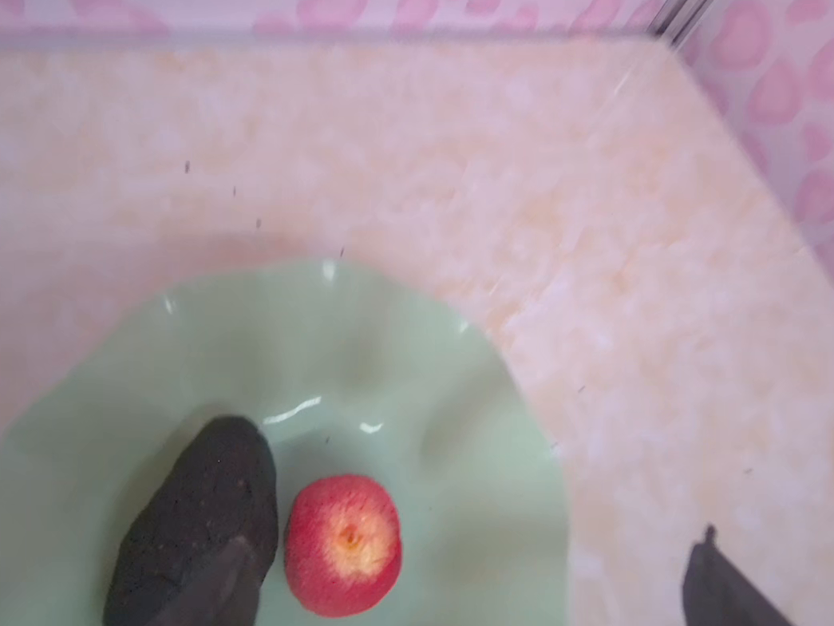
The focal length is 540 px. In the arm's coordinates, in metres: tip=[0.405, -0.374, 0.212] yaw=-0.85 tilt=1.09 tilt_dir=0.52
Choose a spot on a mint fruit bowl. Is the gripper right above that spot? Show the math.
Mint fruit bowl: at (467, 371)
Where the gripper would land: (323, 621)
Error right in the image: about 0.055 m
Error up in the image: about 0.102 m
Image right, in the arm's axes = (cos(yaw), sin(yaw)) = (cos(-0.85), sin(-0.85)) = (0.660, -0.751)
Image up, in the arm's axes = (-sin(yaw), cos(yaw)) = (0.751, 0.660)
Move = error right * image right + error up * image up = 0.055 * (0.660, -0.751) + 0.102 * (0.751, 0.660) = (0.113, 0.026) m
New position = tip + move = (0.405, -0.374) + (0.113, 0.026) = (0.518, -0.348) m
Distance to move = sqrt(0.113^2 + 0.026^2) = 0.116 m
Lined up (within 0.02 m)? 0.116 >= 0.02, so no
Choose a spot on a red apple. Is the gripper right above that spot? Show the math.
Red apple: at (343, 545)
Where the gripper would land: (323, 621)
Error right in the image: about 0.001 m
Error up in the image: about 0.024 m
Image right, in the arm's axes = (cos(yaw), sin(yaw)) = (cos(-0.85), sin(-0.85)) = (0.660, -0.751)
Image up, in the arm's axes = (-sin(yaw), cos(yaw)) = (0.751, 0.660)
Move = error right * image right + error up * image up = 0.001 * (0.660, -0.751) + 0.024 * (0.751, 0.660) = (0.019, 0.015) m
New position = tip + move = (0.405, -0.374) + (0.019, 0.015) = (0.424, -0.359) m
Distance to move = sqrt(0.019^2 + 0.015^2) = 0.024 m
Lined up (within 0.02 m)? 0.024 >= 0.02, so no
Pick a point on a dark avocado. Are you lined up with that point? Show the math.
Dark avocado: at (201, 503)
Where the gripper would land: (323, 621)
Error right in the image: about -0.054 m
Error up in the image: about 0.037 m
Image right, in the arm's axes = (cos(yaw), sin(yaw)) = (cos(-0.85), sin(-0.85)) = (0.660, -0.751)
Image up, in the arm's axes = (-sin(yaw), cos(yaw)) = (0.751, 0.660)
Move = error right * image right + error up * image up = -0.054 * (0.660, -0.751) + 0.037 * (0.751, 0.660) = (-0.008, 0.065) m
New position = tip + move = (0.405, -0.374) + (-0.008, 0.065) = (0.397, -0.309) m
Distance to move = sqrt((-0.008)^2 + 0.065^2) = 0.065 m
Lined up (within 0.02 m)? 0.065 >= 0.02, so no
